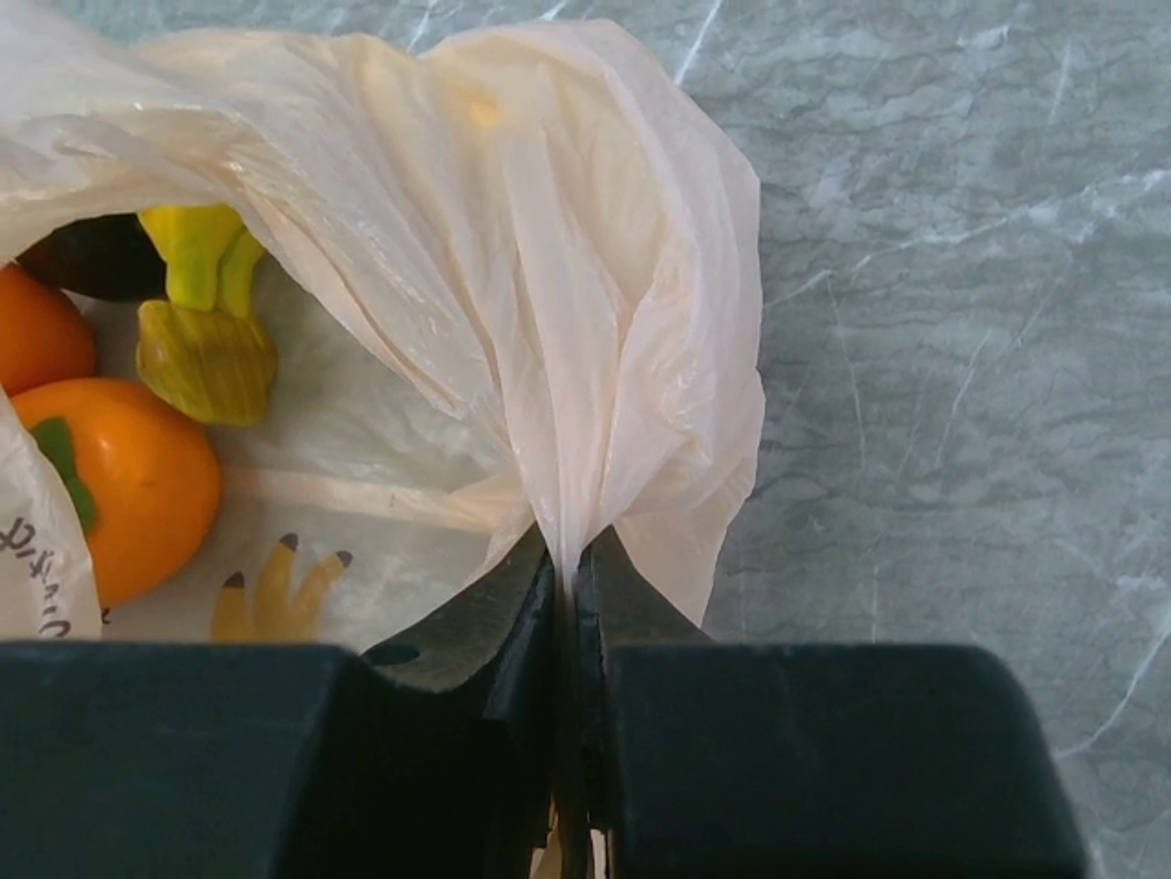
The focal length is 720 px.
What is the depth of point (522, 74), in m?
0.180
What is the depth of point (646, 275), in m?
0.161
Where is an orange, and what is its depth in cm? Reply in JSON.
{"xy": [143, 458], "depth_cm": 24.9}
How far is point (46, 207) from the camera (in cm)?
16.7
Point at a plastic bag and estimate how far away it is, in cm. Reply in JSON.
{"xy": [515, 218], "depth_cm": 16.6}
